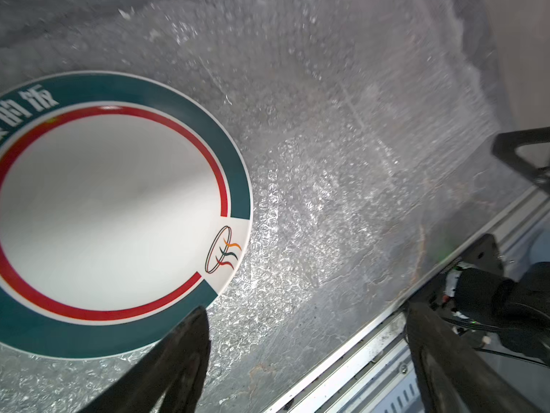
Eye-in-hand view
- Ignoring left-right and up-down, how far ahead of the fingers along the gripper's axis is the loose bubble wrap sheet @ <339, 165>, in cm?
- 20.4 cm
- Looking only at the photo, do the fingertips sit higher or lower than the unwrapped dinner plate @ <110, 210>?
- lower
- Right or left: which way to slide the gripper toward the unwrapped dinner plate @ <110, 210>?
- left
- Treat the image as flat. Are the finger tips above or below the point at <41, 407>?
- above
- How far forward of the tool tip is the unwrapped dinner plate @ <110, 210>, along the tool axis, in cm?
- 10.9 cm
